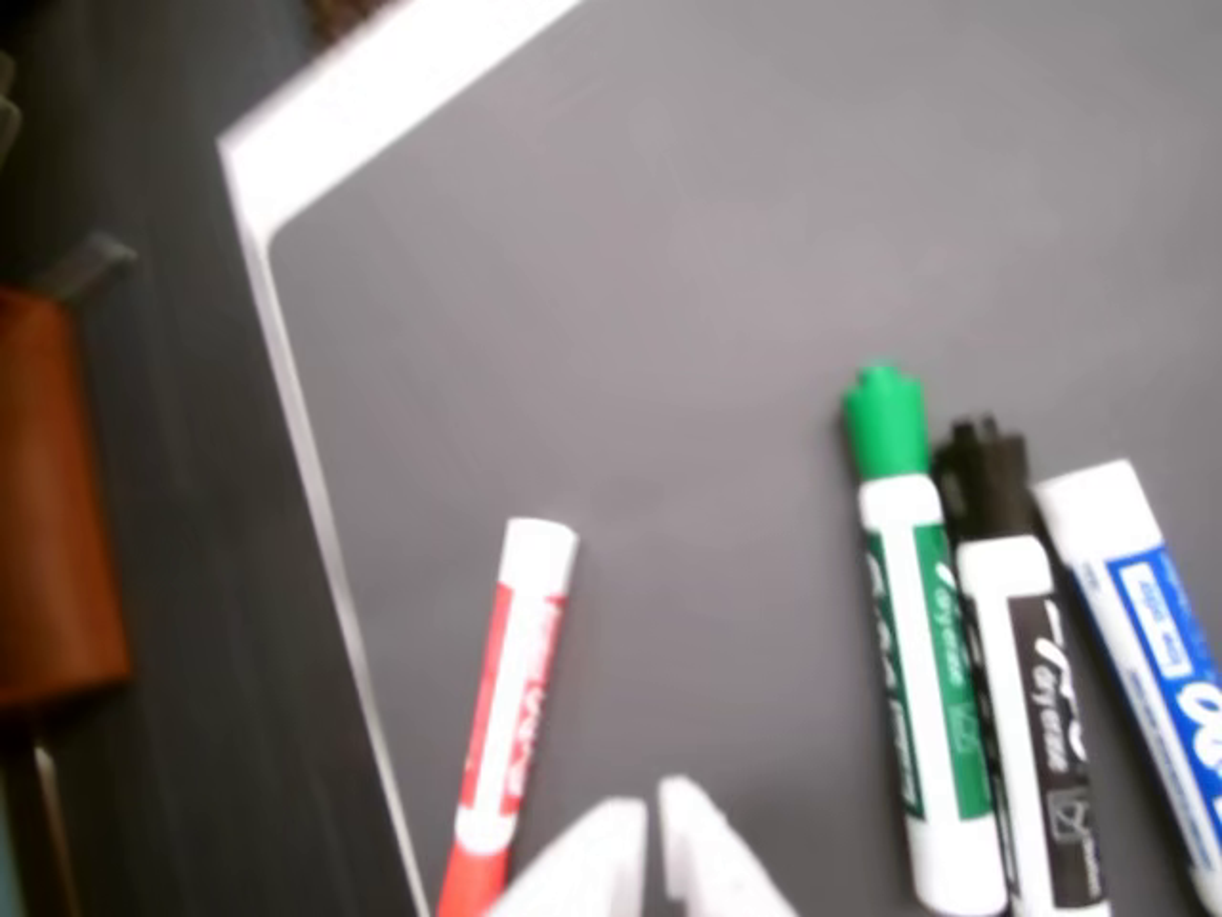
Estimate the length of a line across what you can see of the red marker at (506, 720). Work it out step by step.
Real size ≈ 1.9 cm
Edges: (474, 715), (539, 726)
Apparent size = √((539 − 474)² + (726 − 715)²) = 66 px
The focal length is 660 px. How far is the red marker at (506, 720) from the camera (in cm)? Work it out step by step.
Distance from the camera = focal length × real size ÷ apparent size = 660 × 1.9 ÷ 66 = 19.0 cm
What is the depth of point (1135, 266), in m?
0.16
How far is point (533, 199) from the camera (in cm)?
22.9
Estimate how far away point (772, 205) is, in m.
0.20
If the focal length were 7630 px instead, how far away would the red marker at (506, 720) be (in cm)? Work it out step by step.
Distance from the camera = focal length × real size ÷ apparent size = 7630 × 1.9 ÷ 66 = 219.7 cm
